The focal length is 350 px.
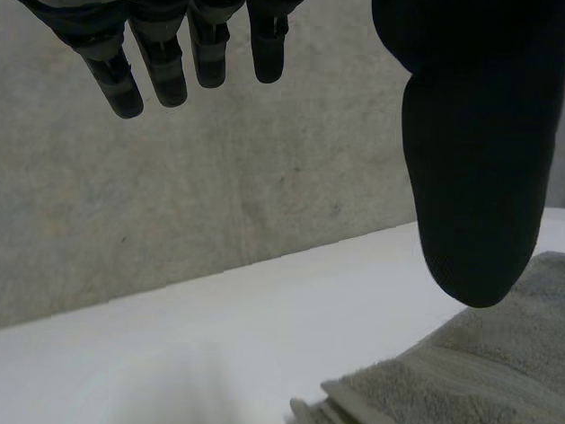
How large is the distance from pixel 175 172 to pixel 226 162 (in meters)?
0.095

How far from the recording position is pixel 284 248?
0.723 m

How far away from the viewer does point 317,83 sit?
717 millimetres

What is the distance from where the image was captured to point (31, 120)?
1.786 feet

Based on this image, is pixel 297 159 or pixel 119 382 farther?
pixel 297 159

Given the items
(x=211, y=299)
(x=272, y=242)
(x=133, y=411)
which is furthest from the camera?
(x=272, y=242)

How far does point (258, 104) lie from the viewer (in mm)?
676

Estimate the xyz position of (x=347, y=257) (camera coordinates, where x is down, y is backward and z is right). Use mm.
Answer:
(85, -656, 120)

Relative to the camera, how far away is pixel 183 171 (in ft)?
2.087

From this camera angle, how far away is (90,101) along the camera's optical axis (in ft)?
1.875

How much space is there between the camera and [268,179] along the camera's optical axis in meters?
0.697

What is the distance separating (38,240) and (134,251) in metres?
0.146

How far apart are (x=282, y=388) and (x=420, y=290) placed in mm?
254

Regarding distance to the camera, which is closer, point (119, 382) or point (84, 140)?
point (119, 382)

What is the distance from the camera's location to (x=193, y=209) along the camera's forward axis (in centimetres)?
64.8

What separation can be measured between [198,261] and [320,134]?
0.352 m

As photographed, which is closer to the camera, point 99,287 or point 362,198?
point 99,287

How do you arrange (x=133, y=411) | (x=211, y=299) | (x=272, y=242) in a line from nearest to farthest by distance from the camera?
(x=133, y=411)
(x=211, y=299)
(x=272, y=242)

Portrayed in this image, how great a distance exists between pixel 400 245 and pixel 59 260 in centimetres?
60.5

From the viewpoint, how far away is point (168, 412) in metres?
0.295

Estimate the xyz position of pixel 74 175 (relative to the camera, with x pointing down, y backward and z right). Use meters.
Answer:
(-0.059, -0.572, -0.341)

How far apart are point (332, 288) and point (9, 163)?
52.9 cm

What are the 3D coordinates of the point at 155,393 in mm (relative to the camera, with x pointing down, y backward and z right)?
(169, -325, -118)
